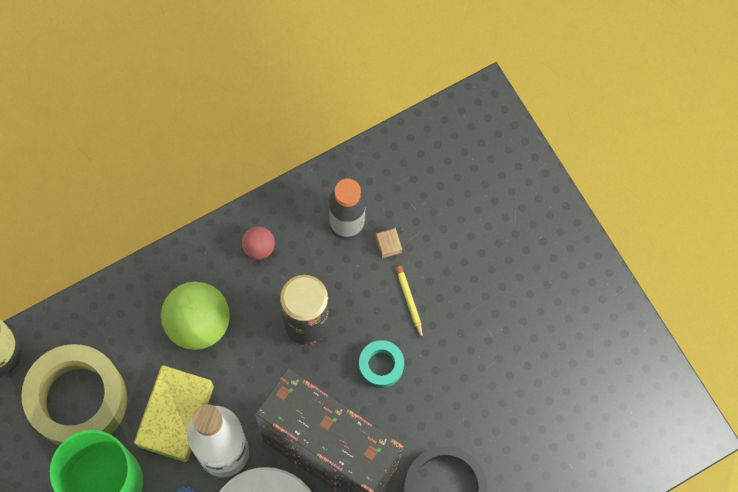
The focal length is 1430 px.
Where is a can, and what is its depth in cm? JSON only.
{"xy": [304, 309], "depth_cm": 160.1}
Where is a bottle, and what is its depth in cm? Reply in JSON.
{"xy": [347, 210], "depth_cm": 166.8}
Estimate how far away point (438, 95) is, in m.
1.82
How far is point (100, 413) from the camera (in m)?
1.65
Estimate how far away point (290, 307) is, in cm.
160.1
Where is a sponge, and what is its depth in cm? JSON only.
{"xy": [172, 413], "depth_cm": 166.1}
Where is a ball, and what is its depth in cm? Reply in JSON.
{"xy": [258, 243], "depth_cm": 172.0}
